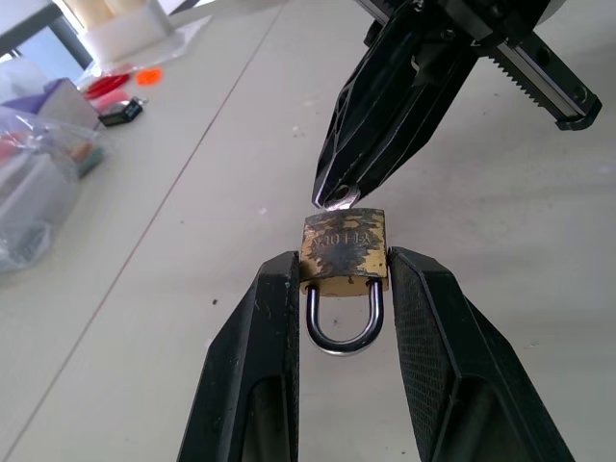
closer one? the small tarnished yellow-brass padlock seen at (346, 248) / the spot at pixel (153, 108)
small tarnished yellow-brass padlock seen at (346, 248)
Determine whether the spot at pixel (147, 17) or the spot at pixel (434, 79) is closer to the camera.
spot at pixel (434, 79)
Give me the range from the camera to the spot at pixel (236, 87). In inches, please. Leave out the unit.
15.9
What's the camera's distance to the spot at pixel (39, 281)? In inches, please. Leave out the unit.
11.4
How far into the scene is the spot at pixel (410, 283), counting from the camera? In inches, please. Leave out the unit.
3.2
